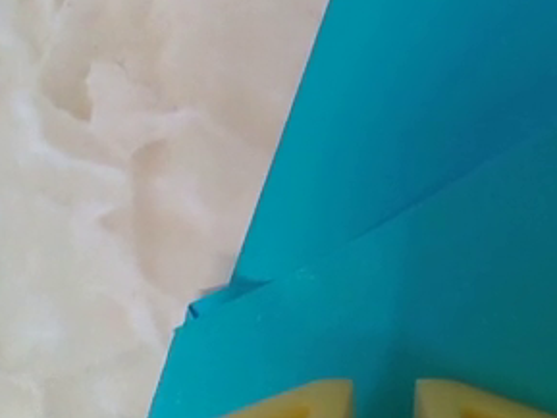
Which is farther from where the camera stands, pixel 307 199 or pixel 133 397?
pixel 133 397

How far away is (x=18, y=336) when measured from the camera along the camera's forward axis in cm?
14.6

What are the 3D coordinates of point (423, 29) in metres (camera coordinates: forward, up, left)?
(0.090, 0.022, -0.018)

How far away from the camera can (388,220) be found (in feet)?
0.315

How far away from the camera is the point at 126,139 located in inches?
4.94

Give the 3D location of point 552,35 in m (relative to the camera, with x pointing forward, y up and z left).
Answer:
(0.081, 0.019, -0.031)

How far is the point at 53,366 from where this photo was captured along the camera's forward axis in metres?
0.141

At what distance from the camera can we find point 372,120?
0.096m

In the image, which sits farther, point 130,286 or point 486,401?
point 130,286

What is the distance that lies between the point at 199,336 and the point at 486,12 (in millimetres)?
63

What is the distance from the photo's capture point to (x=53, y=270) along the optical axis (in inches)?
5.47

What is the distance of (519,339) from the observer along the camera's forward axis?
0.280 ft

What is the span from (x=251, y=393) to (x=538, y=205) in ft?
0.167

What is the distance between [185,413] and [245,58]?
0.053 m

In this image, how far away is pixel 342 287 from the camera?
0.332ft

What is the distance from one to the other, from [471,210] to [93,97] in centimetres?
7.0

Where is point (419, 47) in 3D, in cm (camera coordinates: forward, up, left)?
(9.1, 2.0, -1.7)

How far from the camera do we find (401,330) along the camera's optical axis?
0.315 ft

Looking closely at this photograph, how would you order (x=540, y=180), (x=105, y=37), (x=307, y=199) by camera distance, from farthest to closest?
(x=105, y=37) > (x=307, y=199) > (x=540, y=180)

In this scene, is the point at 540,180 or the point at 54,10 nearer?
the point at 540,180

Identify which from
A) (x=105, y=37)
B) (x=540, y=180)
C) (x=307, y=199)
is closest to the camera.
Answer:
(x=540, y=180)

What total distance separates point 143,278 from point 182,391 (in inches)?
0.74
